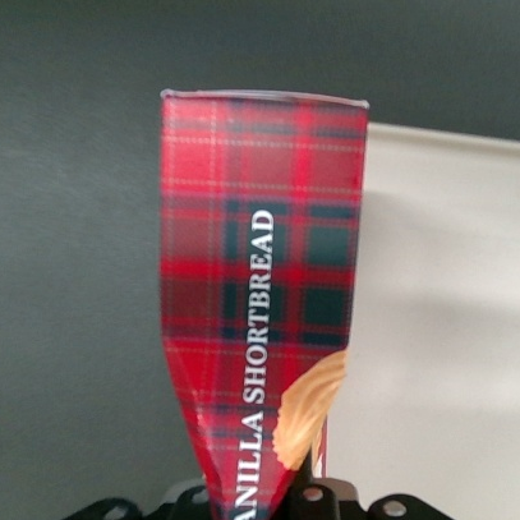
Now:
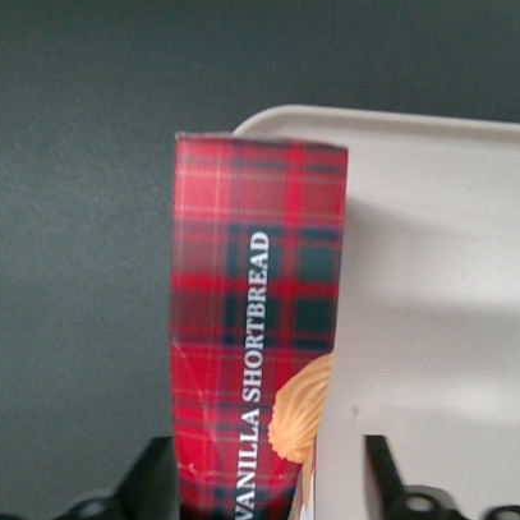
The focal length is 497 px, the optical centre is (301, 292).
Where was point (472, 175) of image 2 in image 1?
[447, 179]
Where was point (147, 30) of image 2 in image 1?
[175, 41]
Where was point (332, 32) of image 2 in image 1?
[334, 51]
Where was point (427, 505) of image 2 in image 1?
on the gripper
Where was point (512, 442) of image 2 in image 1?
[473, 404]
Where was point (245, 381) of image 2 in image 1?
moved
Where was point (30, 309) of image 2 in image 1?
[65, 281]
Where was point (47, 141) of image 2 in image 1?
[85, 134]
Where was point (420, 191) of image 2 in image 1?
[404, 190]
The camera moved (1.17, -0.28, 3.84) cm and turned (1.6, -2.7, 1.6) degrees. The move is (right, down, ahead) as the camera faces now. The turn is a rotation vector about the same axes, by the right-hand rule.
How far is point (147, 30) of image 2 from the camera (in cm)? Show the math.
Match in image 1: (175, 41)
Lens distortion: small
With the camera's turn undone = (175, 41) rotated by (-1.6, 2.7, -1.6) degrees = (195, 64)
Disparity in x = 195 - 147 = 48 px
Pixels from centre = 195 - 301 = -106 px
Depth = (focal length * move right - pixels from centre * move ahead) / disparity = (497 * 1.17 - (-106) * 3.84) / 48 = (581.49 - (-407.04)) / 48 = 988.53 / 48 = 20.6 cm
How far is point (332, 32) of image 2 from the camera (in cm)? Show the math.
Match in image 1: (334, 51)
Lens distortion: small
With the camera's turn undone = (334, 51) rotated by (-1.6, 2.7, -1.6) degrees = (351, 66)
Disparity in y = 66 - 32 = 34 px
Pixels from centre = 66 - 292 = -226 px
Depth = (focal length * move down - pixels from centre * move ahead) / disparity = (497 * (-0.28) - (-226) * 3.84) / 34 = (-139.16 - (-867.84)) / 34 = 728.68 / 34 = 21.4 cm
